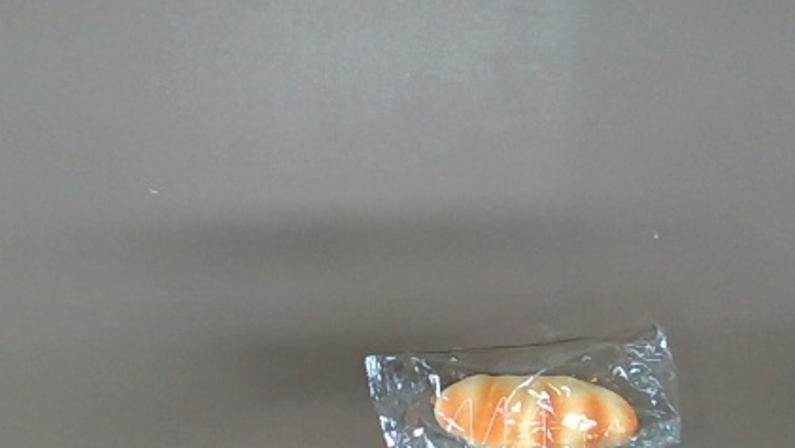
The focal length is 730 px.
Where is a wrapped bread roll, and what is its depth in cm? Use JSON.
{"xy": [535, 422], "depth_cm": 47.3}
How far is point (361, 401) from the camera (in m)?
0.509
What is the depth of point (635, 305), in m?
0.494
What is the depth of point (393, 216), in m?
0.489
